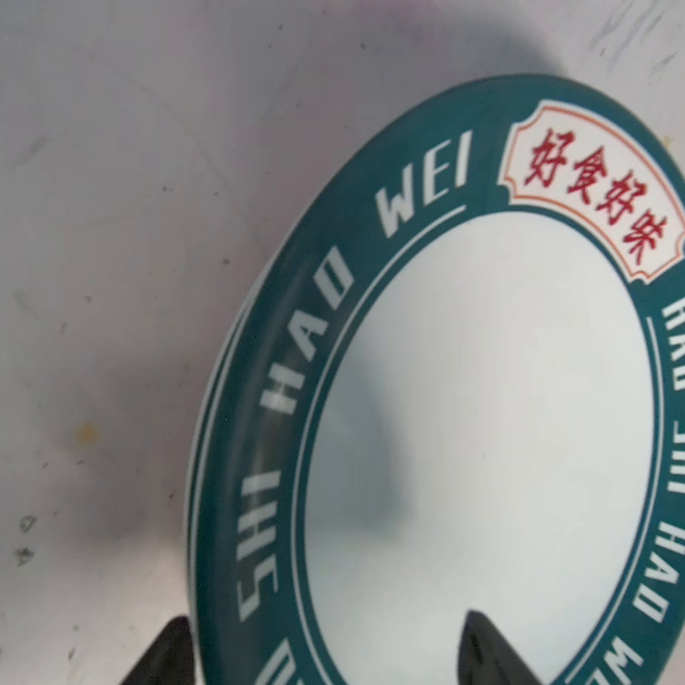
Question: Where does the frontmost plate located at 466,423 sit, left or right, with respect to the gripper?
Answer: right

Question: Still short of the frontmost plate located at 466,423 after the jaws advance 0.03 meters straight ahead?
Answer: yes

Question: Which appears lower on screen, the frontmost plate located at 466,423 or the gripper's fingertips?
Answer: the gripper's fingertips

